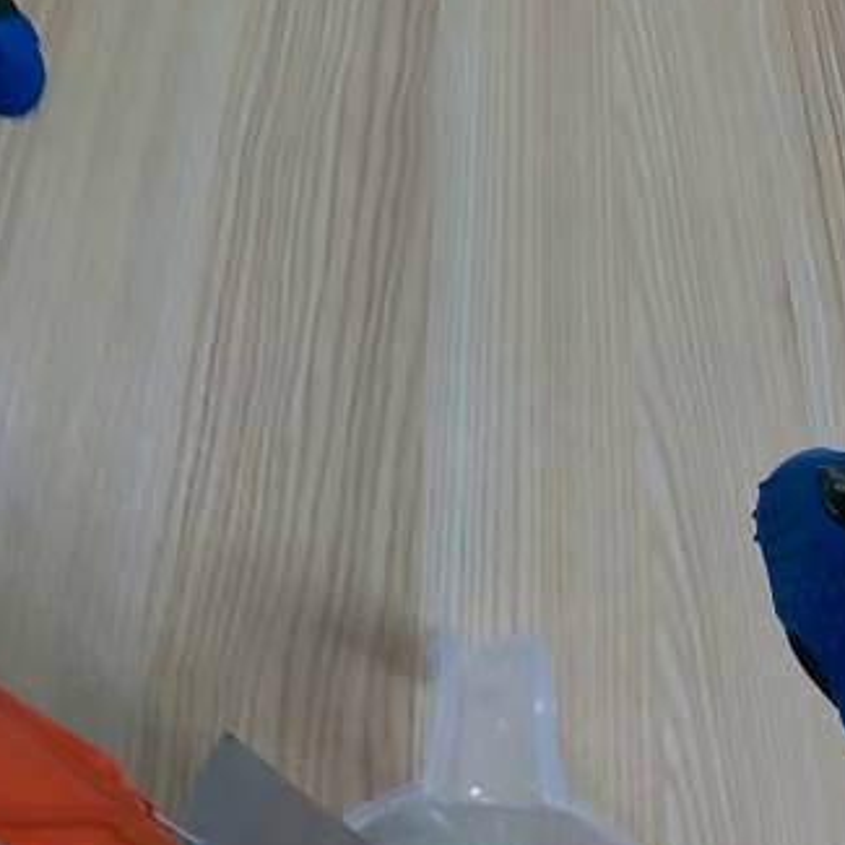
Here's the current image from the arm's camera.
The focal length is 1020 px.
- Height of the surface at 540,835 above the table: 0.080 m
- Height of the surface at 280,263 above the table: 0.000 m
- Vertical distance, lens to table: 0.301 m
